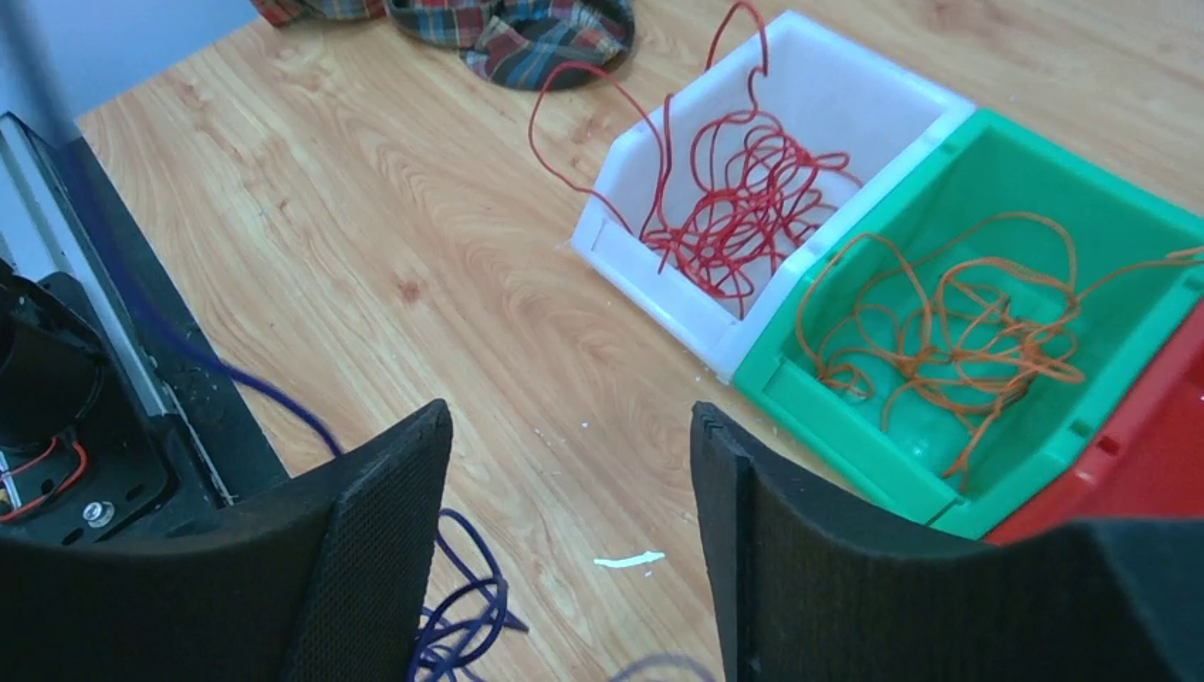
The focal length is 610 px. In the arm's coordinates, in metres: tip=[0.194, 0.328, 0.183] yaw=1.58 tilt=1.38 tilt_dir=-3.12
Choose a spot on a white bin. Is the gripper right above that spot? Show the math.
White bin: pixel (855, 105)
Going straight down, the gripper lands at: (617, 550)
Offset right in the picture ≈ 0.142 m
Offset up in the picture ≈ 0.227 m
Picture right, in the arm's axes = (cos(yaw), sin(yaw)) = (cos(1.58), sin(1.58)) = (-0.009, 1.000)
Picture up, in the arm's axes = (-sin(yaw), cos(yaw)) = (-1.000, -0.009)
Move = offset right · picture right + offset up · picture up = 0.142 · (-0.009, 1.000) + 0.227 · (-1.000, -0.009) = (-0.228, 0.140) m
Goal = tip + move = (0.194, 0.328) + (-0.228, 0.140) = (-0.034, 0.468) m
Length of the move = √((-0.228)² + 0.140²) = 0.268 m
Lined up (within 0.02 m)? 0.268 ≥ 0.02, so no
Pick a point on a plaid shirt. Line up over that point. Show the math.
Plaid shirt: pixel (516, 36)
Going straight down, the gripper lands at: (617, 550)
Offset right in the picture ≈ -0.069 m
Offset up in the picture ≈ 0.364 m
Picture right, in the arm's axes = (cos(yaw), sin(yaw)) = (cos(1.58), sin(1.58)) = (-0.009, 1.000)
Picture up, in the arm's axes = (-sin(yaw), cos(yaw)) = (-1.000, -0.009)
Move = offset right · picture right + offset up · picture up = -0.069 · (-0.009, 1.000) + 0.364 · (-1.000, -0.009) = (-0.363, -0.072) m
Goal = tip + move = (0.194, 0.328) + (-0.363, -0.072) = (-0.169, 0.256) m
Length of the move = √((-0.363)² + (-0.072)²) = 0.370 m
Lined up before the move (within 0.02 m)? 0.370 ≥ 0.02, so no
